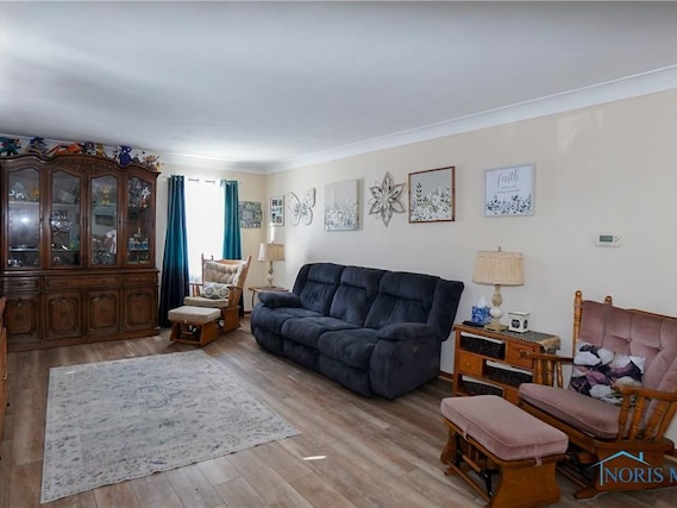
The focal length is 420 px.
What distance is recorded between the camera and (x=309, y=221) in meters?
5.99

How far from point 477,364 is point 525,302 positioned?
668mm

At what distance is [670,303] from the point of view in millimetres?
2671

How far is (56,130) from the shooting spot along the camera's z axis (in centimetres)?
462

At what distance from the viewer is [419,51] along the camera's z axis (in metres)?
2.46

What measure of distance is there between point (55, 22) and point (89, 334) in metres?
3.94

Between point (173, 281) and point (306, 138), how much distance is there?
2855 mm

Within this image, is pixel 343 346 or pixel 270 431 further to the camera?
pixel 343 346

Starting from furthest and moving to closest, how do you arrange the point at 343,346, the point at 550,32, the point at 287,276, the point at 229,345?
the point at 287,276, the point at 229,345, the point at 343,346, the point at 550,32

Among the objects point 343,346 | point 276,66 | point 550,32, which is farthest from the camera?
point 343,346

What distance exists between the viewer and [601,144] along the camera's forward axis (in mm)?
2986

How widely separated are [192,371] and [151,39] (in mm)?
2981

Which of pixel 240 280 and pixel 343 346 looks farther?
pixel 240 280

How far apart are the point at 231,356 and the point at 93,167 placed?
289 centimetres

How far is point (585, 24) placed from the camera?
212 centimetres

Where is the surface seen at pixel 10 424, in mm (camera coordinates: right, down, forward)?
(-2311, 1198, 2961)

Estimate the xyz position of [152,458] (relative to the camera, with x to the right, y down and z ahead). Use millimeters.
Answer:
(-1134, 1251, 2557)

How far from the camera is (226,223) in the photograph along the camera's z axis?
21.3 ft

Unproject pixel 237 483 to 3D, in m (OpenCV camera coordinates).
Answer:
(-0.56, 1.28, 2.32)

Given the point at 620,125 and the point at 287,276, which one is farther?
the point at 287,276

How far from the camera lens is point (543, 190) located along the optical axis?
3.32m

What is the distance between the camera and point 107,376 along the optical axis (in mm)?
3947

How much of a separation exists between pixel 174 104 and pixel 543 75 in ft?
9.53
